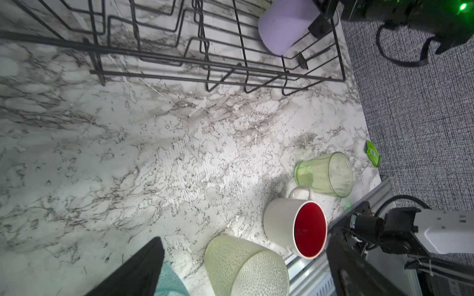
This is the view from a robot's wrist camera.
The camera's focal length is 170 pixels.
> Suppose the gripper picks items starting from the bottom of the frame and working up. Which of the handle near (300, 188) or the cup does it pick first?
the cup
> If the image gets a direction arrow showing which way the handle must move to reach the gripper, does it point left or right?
left
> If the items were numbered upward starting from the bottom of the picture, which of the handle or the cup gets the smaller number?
the cup
